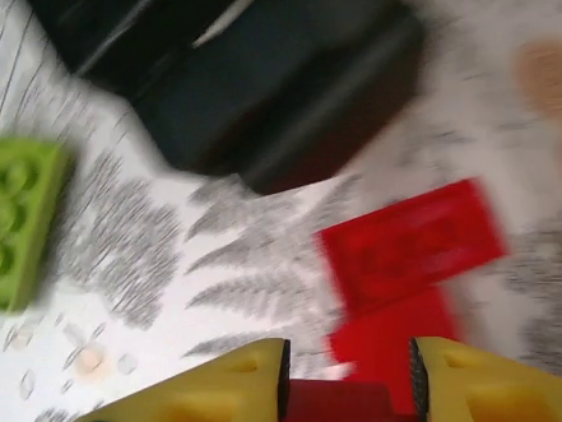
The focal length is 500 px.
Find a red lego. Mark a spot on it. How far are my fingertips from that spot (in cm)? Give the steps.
Where the fingertips would meet: at (351, 362), depth ≈ 9.3 cm
Red lego: at (388, 253), depth ≈ 18.0 cm
Forward = object depth - fingertip depth = 18.0 - 9.3 = 8.7 cm
Right of the fingertips ≈ 1.4 cm
Down from the fingertips ≈ -0.7 cm
Straight-line distance = √(forward² + right² + down²) = √(8.7² + 1.4² + (-0.7)²) = 8.8 cm
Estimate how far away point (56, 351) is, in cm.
18.1
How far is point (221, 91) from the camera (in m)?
0.103
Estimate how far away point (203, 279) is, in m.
0.192
